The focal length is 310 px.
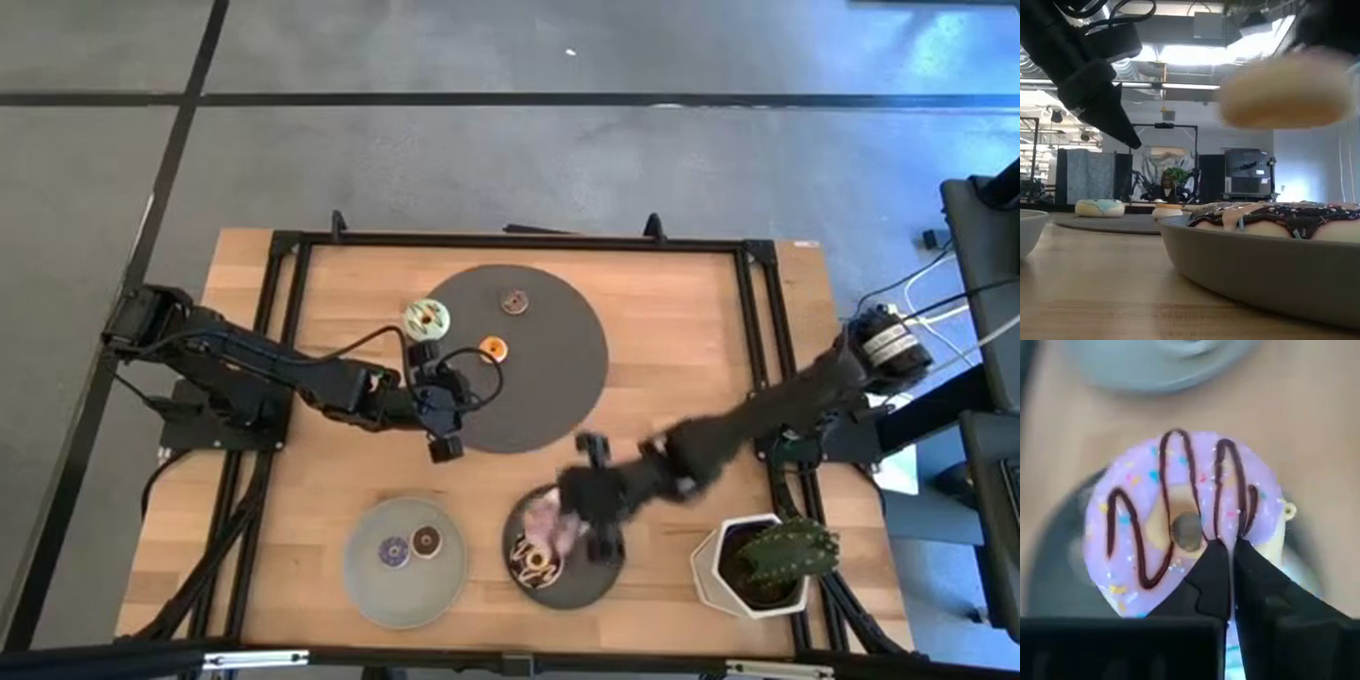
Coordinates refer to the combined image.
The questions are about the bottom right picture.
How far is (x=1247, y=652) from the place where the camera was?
0.275 ft

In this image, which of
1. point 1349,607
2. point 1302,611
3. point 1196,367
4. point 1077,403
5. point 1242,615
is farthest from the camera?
point 1077,403

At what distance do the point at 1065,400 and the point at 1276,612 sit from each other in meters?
0.267

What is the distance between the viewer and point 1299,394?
236 mm

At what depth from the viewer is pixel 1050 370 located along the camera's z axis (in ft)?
0.919

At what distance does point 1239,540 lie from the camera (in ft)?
0.330

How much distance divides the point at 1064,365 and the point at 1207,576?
275 mm

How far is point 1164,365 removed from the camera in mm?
258

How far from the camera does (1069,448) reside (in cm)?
25.6

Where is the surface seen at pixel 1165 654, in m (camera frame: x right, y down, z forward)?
(-0.003, 0.017, 0.035)

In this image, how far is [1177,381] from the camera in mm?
241

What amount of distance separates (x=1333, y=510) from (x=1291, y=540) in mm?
37

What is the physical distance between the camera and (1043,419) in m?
0.267

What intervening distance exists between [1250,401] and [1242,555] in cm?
18.2

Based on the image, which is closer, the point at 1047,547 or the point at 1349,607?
the point at 1349,607

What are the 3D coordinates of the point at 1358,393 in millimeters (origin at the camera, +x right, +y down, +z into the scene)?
(128, -89, 228)

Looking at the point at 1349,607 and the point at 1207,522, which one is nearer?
the point at 1207,522
